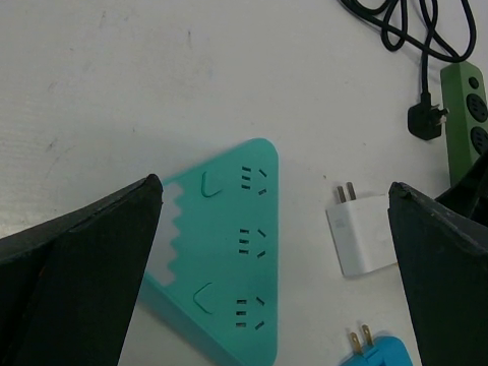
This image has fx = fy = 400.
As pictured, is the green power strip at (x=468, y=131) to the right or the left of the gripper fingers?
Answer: right
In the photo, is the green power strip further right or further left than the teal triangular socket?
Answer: right
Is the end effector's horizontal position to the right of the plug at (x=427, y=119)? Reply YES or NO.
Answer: NO.
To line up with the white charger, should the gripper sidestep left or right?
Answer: right
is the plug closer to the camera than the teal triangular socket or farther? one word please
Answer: farther
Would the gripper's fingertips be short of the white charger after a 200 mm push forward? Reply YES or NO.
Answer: NO.
